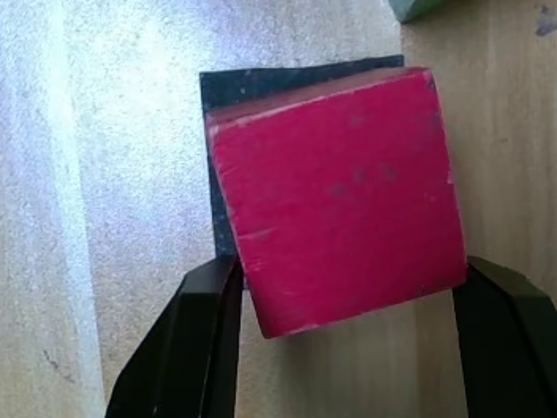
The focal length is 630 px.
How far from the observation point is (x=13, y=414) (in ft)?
0.535

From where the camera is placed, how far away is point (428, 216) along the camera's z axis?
0.373 ft

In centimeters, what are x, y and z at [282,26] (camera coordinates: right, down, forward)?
(0.1, -4.3, 15.2)

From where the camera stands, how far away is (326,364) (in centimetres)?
15.8

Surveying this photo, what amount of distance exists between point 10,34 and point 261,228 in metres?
0.088

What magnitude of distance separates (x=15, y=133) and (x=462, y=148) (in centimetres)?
11.0

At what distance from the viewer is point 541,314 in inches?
3.88

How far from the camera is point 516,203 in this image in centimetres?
15.2

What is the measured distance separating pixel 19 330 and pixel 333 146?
101 mm

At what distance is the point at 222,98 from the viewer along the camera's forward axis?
0.504ft

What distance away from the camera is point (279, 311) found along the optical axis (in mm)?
116

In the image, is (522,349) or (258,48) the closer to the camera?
(522,349)

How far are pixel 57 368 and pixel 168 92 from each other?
3.00 inches

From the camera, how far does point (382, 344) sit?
6.17 inches

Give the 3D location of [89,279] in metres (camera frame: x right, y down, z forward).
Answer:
(-0.048, 0.018, 0.159)

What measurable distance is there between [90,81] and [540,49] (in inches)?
4.27

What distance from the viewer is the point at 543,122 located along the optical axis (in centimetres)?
15.1

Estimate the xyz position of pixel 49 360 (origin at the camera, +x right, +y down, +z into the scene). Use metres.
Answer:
(-0.059, 0.039, 0.161)

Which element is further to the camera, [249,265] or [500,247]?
[500,247]

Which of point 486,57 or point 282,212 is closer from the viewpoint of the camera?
point 282,212

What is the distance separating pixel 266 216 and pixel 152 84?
60mm
